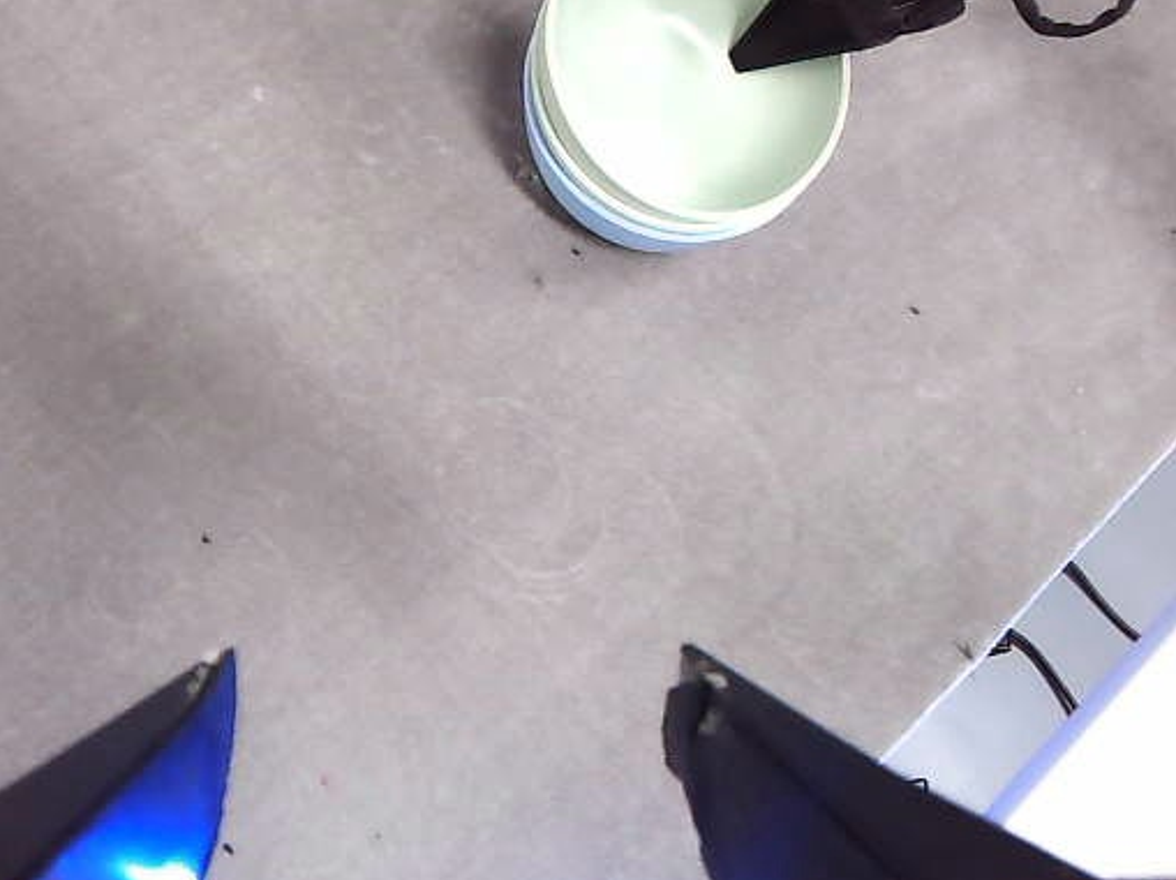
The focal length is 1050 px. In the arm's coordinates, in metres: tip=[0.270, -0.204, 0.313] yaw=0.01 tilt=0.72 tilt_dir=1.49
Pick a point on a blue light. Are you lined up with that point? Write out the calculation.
Blue light: at (174, 876)
Spot straight below the gripper: (403, 807)
Gap right in the image ≈ -0.027 m
Gap up in the image ≈ -0.022 m
Image right, in the arm's axes = (cos(yaw), sin(yaw)) = (cos(0.01), sin(0.01)) = (1.000, 0.010)
Image up, in the arm's axes = (-sin(yaw), cos(yaw)) = (-0.010, 1.000)
Move = gap right · image right + gap up · image up = -0.027 · (1.000, 0.010) + (-0.022) · (-0.010, 1.000) = (-0.027, -0.022) m
Goal = tip + move = (0.270, -0.204) + (-0.027, -0.022) = (0.243, -0.226) m
Length of the move = √((-0.027)² + (-0.022)²) = 0.035 m
Lined up (within 0.02 m)? 0.035 ≥ 0.02, so no
